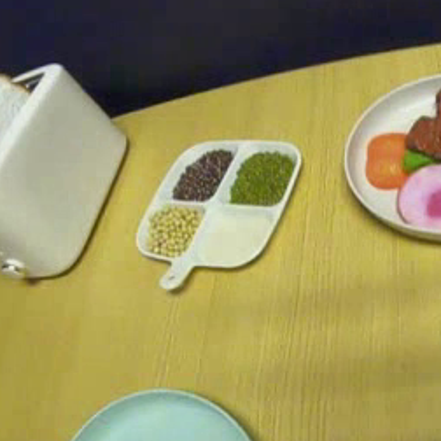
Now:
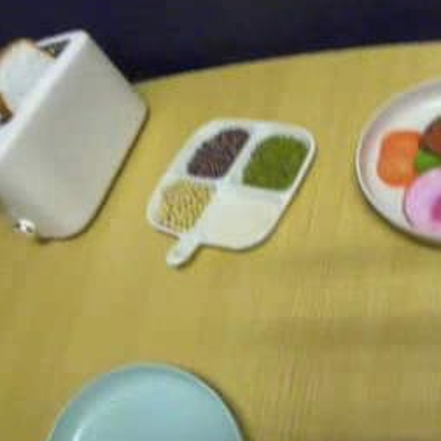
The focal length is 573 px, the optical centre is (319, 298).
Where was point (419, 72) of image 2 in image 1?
[396, 77]
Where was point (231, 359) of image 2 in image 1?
[239, 377]
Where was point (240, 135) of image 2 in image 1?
[224, 155]
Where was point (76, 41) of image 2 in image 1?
[50, 73]
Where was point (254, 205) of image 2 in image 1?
[245, 222]
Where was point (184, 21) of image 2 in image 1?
[157, 49]
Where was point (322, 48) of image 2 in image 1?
[295, 65]
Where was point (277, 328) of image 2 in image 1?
[282, 341]
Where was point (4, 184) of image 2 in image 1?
out of view
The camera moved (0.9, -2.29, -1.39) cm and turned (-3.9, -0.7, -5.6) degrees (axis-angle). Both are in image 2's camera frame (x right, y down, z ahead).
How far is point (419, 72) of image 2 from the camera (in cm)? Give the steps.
Same point in image 1: (396, 77)
Lens distortion: too large to triangulate
Depth ~ 58.2 cm
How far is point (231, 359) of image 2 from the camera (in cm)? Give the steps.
Same point in image 1: (239, 377)
Lens distortion: too large to triangulate
Depth ~ 46.7 cm
